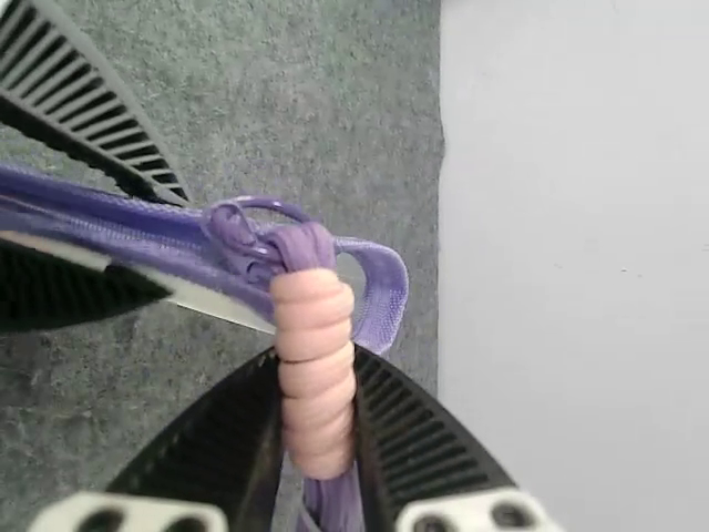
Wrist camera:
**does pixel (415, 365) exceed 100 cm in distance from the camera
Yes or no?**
no

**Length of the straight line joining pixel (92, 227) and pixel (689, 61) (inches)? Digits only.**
16.7

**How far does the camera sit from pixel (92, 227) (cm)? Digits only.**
14.1

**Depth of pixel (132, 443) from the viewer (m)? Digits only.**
0.310

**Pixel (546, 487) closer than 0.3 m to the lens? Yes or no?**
no

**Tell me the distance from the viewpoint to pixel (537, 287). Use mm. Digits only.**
455

